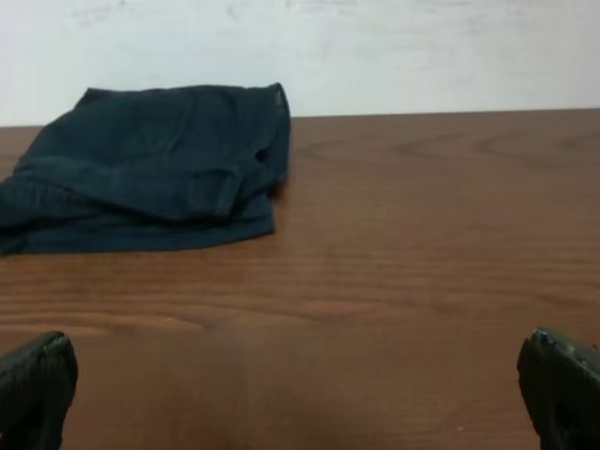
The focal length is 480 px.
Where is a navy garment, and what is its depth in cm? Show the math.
Pixel: (148, 174)
Endpoints: (13, 173), (286, 165)
Size in the image = √((286 − 13)² + (173 − 165)²) = 273 px
Physical size ≈ 23.4 cm
Distance = focal length × physical size ÷ size in the image = 480 × 23.4 ÷ 273 = 41.1 cm
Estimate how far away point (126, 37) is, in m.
0.55
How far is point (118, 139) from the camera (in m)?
0.48
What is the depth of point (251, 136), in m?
0.48
